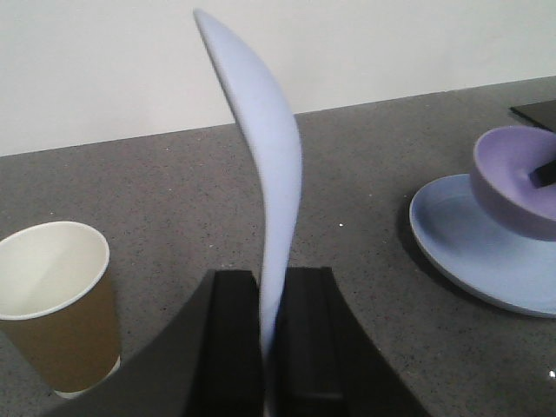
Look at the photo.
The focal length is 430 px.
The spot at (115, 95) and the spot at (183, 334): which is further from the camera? The spot at (115, 95).
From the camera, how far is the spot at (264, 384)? About 8.4 centimeters.
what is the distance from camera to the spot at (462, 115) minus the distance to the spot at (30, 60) About 19.1 centimeters.
